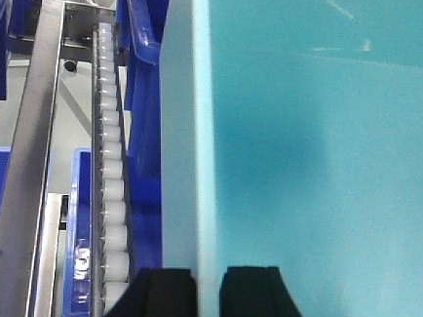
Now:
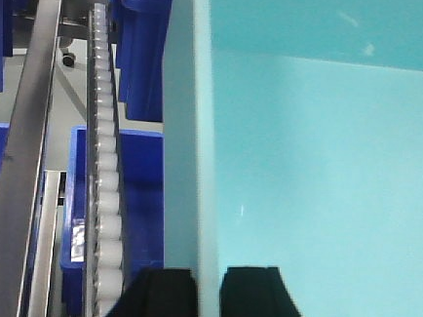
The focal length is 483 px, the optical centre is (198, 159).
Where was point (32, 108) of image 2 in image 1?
[28, 172]
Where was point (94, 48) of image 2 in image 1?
[99, 78]
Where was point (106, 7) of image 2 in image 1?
[112, 27]
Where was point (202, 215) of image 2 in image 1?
moved
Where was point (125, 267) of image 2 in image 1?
out of view
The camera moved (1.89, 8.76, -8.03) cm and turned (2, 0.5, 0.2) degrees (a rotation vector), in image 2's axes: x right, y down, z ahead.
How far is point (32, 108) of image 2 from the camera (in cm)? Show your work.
In image 1: (28, 172)
Lens distortion: small
With the camera's turn undone = (28, 172) rotated by (-2, -0.5, -0.2) degrees = (23, 190)
Shift in y = 190 − 108 = 82 px
Pixels from centre = 190 − 159 = 31 px
Depth = (focal length × move down − pixels from centre × move ahead) / shift = (483 × 8.76 − 31 × (-8.03)) / 82 = (4231.08 − (-248.93)) / 82 = 4480.01 / 82 = 54.6 cm
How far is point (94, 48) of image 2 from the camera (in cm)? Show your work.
In image 1: (99, 78)
Lens distortion: small
With the camera's turn undone = (99, 78) rotated by (-2, -0.5, -0.2) degrees = (95, 95)
Shift in y = 95 − 48 = 47 px
Pixels from centre = 95 − 159 = -64 px
Depth = (focal length × move down − pixels from centre × move ahead) / shift = (483 × 8.76 − (-64) × (-8.03)) / 47 = (4231.08 − 513.92) / 47 = 3717.16 / 47 = 79.1 cm
